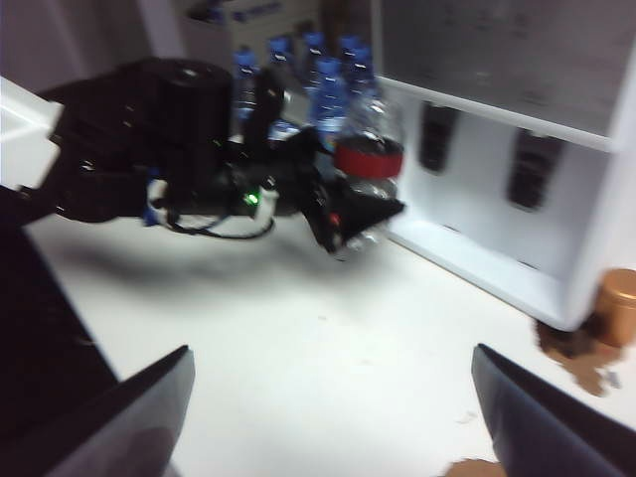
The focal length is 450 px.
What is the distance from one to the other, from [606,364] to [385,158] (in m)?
0.305

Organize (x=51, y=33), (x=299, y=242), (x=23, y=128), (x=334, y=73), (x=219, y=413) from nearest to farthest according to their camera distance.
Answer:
(x=23, y=128)
(x=219, y=413)
(x=299, y=242)
(x=334, y=73)
(x=51, y=33)

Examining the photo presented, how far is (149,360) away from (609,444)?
1.649ft

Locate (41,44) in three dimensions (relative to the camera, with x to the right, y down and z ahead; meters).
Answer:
(-2.072, -1.418, 3.319)

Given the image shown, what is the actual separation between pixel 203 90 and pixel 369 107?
0.471 ft

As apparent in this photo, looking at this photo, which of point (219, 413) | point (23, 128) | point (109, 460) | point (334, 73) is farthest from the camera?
point (334, 73)

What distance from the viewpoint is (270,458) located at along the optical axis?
40.3cm

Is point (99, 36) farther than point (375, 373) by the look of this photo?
Yes

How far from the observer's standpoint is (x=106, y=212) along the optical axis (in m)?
0.342

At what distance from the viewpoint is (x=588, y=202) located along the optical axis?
0.408 meters

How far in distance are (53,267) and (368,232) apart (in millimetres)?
496

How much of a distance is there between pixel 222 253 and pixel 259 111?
1.070ft

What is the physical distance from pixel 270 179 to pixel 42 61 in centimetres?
387.4

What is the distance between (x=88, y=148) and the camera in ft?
1.059

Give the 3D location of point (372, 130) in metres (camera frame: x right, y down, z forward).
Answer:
(0.040, -0.088, 0.374)

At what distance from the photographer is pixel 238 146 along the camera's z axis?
14.02 inches

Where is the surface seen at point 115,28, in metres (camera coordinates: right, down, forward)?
(-1.620, -1.631, 3.542)

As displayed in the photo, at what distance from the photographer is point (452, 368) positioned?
0.456 meters

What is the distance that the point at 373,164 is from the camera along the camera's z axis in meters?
0.373

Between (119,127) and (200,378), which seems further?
(200,378)

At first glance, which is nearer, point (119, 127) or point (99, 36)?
point (119, 127)

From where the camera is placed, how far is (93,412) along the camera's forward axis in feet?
0.229

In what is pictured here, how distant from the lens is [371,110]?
14.99 inches
